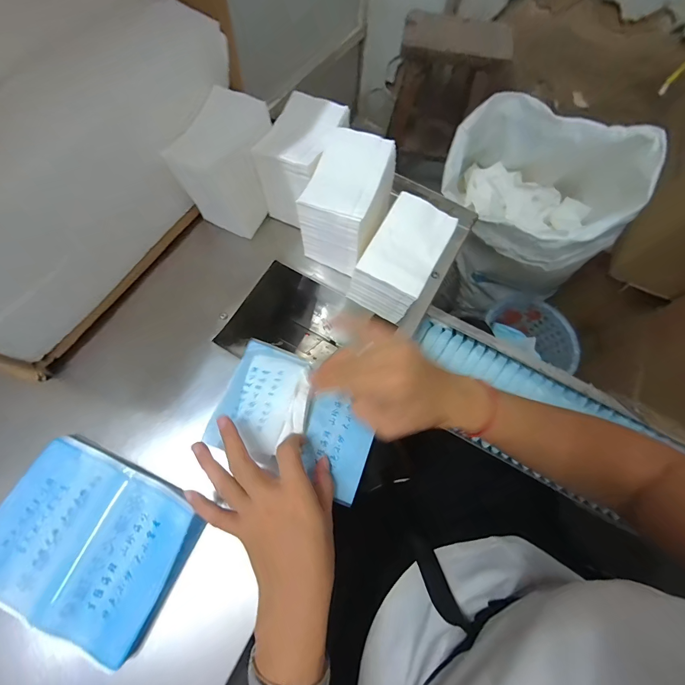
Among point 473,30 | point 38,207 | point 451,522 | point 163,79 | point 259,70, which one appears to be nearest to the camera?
point 38,207

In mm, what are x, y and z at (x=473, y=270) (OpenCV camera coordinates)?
(359, -197, 898)

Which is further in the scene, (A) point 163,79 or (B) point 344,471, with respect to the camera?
(A) point 163,79

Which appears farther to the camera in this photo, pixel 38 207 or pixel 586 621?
pixel 38 207

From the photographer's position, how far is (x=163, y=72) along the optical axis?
35.4 cm

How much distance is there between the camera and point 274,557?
25.1 cm

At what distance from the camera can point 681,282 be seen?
831mm

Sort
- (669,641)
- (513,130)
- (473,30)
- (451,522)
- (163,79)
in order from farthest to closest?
(473,30) > (513,130) > (451,522) > (163,79) > (669,641)

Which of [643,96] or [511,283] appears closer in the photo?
[511,283]

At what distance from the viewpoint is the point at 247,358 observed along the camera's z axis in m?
0.36

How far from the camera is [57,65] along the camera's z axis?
0.31m

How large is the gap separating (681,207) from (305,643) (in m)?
1.09

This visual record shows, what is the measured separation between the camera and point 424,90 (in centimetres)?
129.7

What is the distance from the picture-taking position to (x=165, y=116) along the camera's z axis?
14.58 inches

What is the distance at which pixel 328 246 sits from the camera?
0.37 m

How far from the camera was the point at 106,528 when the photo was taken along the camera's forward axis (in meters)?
0.28

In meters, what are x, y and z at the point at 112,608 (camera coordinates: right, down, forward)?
(-0.190, 0.220, 0.271)

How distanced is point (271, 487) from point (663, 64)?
1.55 meters

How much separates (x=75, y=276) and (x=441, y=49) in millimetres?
1172

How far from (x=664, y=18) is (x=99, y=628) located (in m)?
1.73

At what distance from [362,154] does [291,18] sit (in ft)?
4.68

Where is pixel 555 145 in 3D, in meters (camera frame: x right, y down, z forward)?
(0.452, -0.418, 0.696)

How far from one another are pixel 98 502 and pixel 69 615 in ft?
0.27
